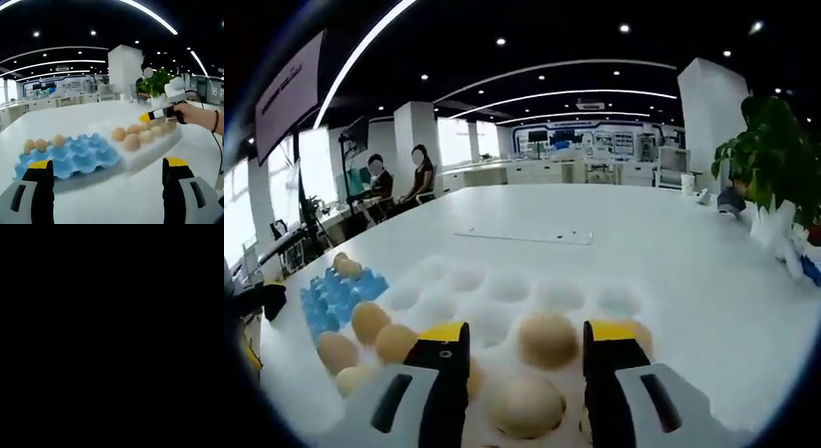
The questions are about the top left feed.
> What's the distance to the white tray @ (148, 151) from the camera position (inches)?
approx. 8.2 in
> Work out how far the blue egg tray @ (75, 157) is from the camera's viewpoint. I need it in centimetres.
approx. 17.7 cm
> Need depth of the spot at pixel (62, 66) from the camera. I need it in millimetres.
approx. 5214 mm
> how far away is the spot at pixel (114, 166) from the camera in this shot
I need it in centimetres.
approx. 20.3 cm
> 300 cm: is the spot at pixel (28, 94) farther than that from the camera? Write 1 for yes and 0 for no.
1
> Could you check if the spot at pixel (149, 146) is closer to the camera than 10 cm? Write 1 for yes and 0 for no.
0
